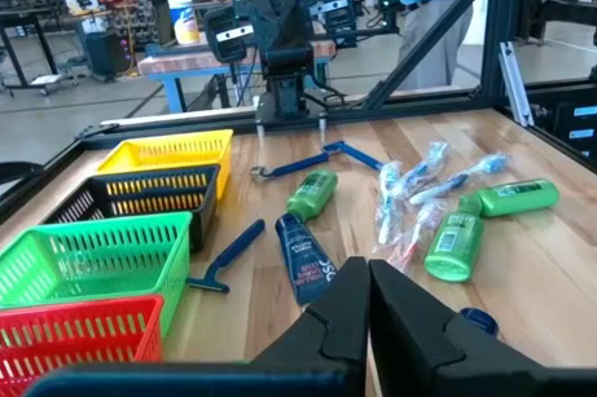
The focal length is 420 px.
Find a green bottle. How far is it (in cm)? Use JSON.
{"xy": [453, 242], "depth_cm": 35.9}
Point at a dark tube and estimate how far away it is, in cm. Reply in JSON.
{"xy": [301, 252], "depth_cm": 38.0}
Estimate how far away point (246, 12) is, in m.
0.521
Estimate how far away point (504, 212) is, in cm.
42.3
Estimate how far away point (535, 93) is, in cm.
74.1
